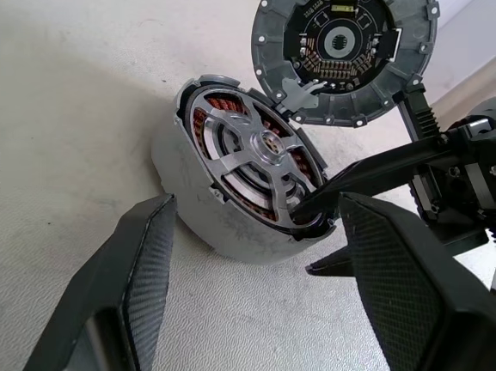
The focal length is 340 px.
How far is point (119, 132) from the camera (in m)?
0.155
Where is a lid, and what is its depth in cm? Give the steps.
Pixel: (344, 38)
Opposite edges: (252, 46), (432, 46)
Size in the image = 432 - 252 = 180 px
Actual size ~ 8.8 cm
Distance from the camera = focal length * actual size / size in the image = 340 * 8.8 / 180 = 16.6 cm
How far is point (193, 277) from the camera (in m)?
0.132
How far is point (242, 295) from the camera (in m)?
0.140
